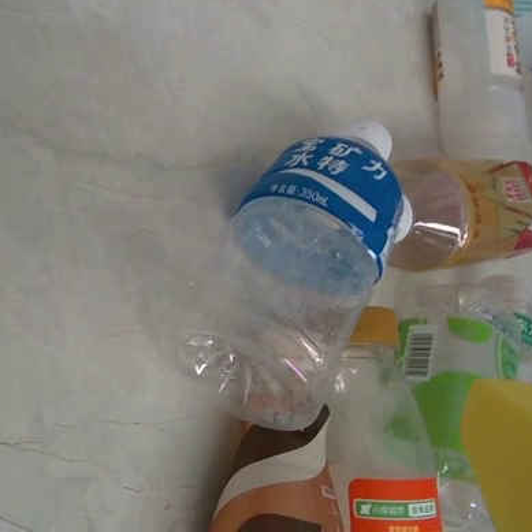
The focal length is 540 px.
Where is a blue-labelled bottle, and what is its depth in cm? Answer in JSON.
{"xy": [261, 326], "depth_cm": 19.3}
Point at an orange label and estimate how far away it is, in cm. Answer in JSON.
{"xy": [383, 505], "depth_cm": 21.2}
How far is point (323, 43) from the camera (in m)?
0.336
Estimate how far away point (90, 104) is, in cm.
21.8
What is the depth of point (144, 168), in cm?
23.0
